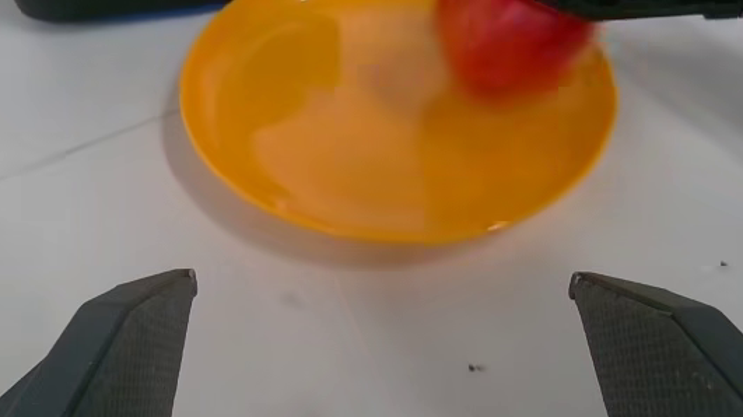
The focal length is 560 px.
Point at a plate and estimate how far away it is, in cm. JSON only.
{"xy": [308, 172], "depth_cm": 24.1}
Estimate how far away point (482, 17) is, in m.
0.221
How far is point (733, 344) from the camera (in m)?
0.068
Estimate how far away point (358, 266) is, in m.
0.218
